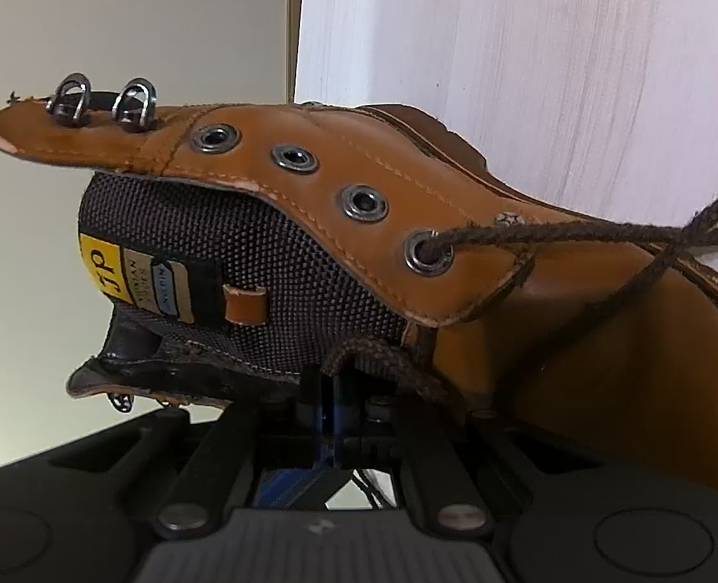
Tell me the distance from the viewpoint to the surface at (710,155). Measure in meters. 0.119
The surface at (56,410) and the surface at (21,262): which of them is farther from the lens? surface at (56,410)
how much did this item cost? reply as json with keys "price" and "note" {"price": null, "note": "can't tell the price from the photo"}
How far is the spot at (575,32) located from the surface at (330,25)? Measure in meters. 0.192
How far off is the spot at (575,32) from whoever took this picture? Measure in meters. 0.149
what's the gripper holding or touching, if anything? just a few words a dark brown cord
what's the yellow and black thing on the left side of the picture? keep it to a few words a label with "jp" on it
